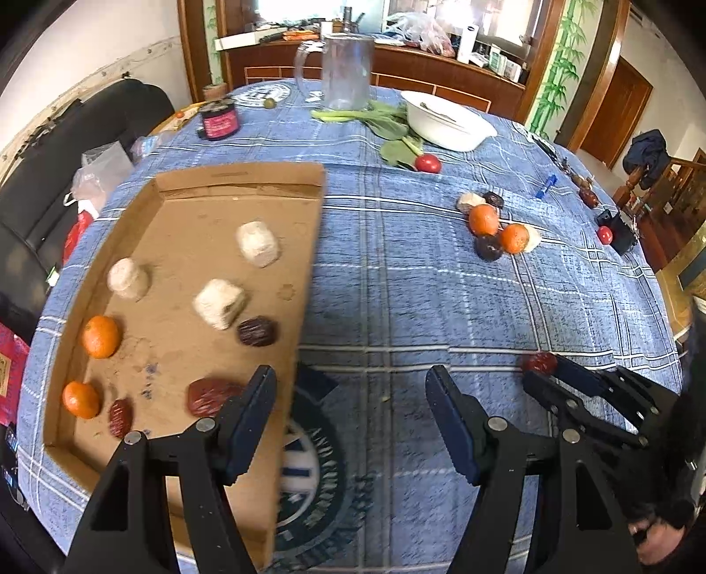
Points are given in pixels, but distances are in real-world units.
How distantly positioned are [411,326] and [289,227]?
13.6 centimetres

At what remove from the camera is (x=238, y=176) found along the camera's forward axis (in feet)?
0.766

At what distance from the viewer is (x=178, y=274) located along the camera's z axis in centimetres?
20.0

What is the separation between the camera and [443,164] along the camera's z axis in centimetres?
31.3

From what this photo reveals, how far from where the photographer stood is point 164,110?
0.783 metres

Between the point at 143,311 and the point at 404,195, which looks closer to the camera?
the point at 143,311

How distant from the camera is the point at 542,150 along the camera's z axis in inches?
15.94

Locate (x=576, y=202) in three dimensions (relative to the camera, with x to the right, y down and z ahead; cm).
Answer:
(37.5, -15.9, 31.6)

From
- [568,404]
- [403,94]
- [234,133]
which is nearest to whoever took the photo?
[568,404]

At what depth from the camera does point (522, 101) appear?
0.615 meters

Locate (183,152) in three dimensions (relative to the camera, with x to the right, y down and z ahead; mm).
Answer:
(-247, -213, 300)

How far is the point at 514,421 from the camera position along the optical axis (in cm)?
15.9

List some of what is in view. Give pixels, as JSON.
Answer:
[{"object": "cardboard tray", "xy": [309, 247]}]

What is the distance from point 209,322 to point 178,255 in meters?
0.088

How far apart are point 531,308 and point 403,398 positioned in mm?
150

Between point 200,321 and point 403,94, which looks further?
point 403,94

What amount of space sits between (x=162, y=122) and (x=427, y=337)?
4.311ft

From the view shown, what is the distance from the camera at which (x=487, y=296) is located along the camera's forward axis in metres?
0.214
